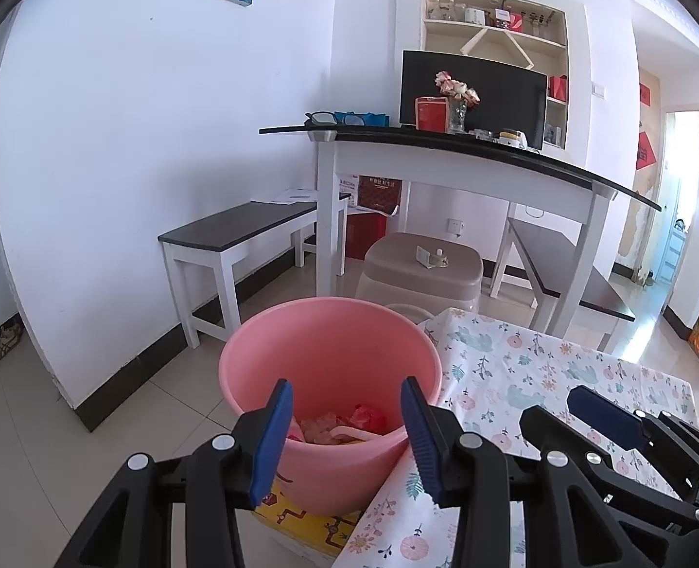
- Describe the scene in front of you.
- You are looking into a room with white walls and a light tiled floor, with a pink bucket near your gripper beside a floral cloth. Behind it are a beige stool, a tall white table with a black top, and matching benches. The table holds a vase of flowers and other small items, and a dark screen and shelves are behind it.
- Need to know if the beige plastic stool located at x=424, y=266 is further from the camera than the pink plastic bucket located at x=332, y=364.
- yes
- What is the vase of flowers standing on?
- The tall table with the black top
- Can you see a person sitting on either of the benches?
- No, nobody is sitting on the benches.
